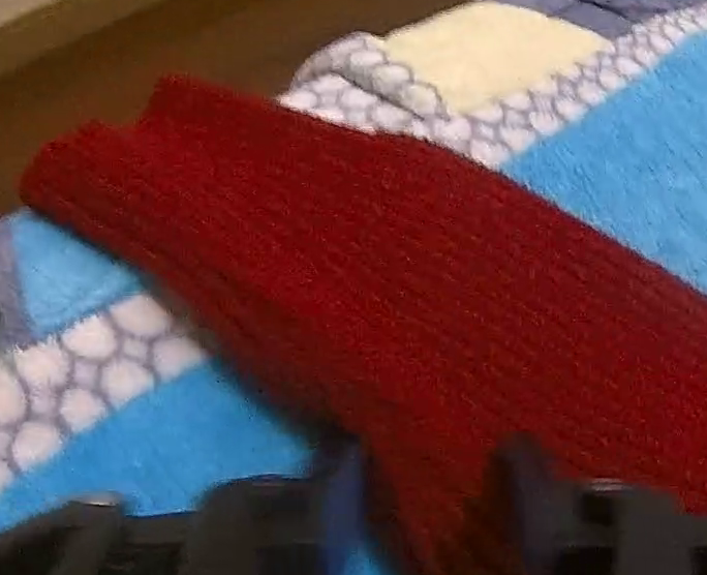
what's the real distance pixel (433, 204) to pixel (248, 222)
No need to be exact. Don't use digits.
Five centimetres
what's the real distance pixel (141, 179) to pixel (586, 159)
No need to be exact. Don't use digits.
Fourteen centimetres
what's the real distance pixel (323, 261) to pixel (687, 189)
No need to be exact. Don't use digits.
Thirteen centimetres
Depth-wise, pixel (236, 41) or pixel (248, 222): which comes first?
Pixel (248, 222)
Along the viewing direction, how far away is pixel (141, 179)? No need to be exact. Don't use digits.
Twenty centimetres
